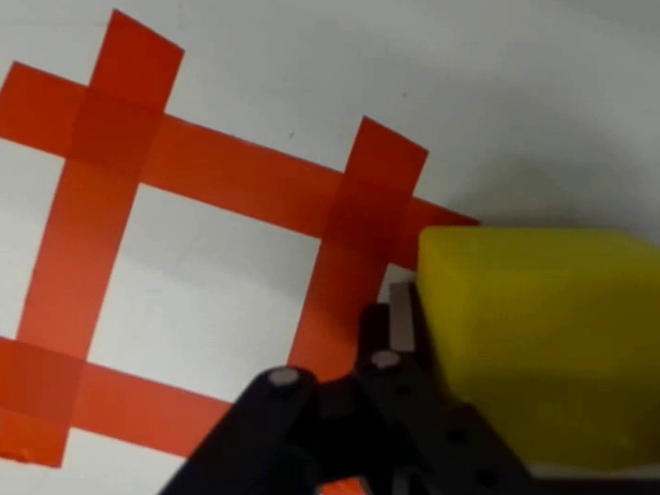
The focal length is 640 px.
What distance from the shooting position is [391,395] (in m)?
0.112

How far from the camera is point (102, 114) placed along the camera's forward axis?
162 mm

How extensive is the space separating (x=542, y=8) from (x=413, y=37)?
0.107ft

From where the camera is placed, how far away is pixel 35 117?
163 mm

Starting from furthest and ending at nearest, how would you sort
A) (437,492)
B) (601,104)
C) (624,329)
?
(601,104) → (624,329) → (437,492)

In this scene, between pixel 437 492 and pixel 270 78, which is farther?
pixel 270 78

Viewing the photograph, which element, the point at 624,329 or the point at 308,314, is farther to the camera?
the point at 308,314

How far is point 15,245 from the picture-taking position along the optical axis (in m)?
0.168

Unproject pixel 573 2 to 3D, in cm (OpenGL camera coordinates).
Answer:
(6.0, 6.1, -15.4)

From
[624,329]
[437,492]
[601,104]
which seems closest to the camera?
[437,492]

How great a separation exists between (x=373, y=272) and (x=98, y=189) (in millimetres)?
71

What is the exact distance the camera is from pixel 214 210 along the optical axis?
6.48 inches

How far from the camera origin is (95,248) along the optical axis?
167mm

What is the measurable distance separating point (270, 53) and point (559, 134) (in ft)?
0.246

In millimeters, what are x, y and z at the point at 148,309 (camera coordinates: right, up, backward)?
(-46, -16, -169)

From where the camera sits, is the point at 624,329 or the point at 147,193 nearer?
the point at 624,329

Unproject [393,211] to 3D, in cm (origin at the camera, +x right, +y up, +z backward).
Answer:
(1.7, 0.9, -16.3)

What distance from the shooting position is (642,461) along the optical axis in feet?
0.381

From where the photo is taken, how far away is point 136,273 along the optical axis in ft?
0.550

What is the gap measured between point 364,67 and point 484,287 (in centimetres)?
7.1

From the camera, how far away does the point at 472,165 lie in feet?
0.527

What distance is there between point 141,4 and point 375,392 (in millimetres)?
108
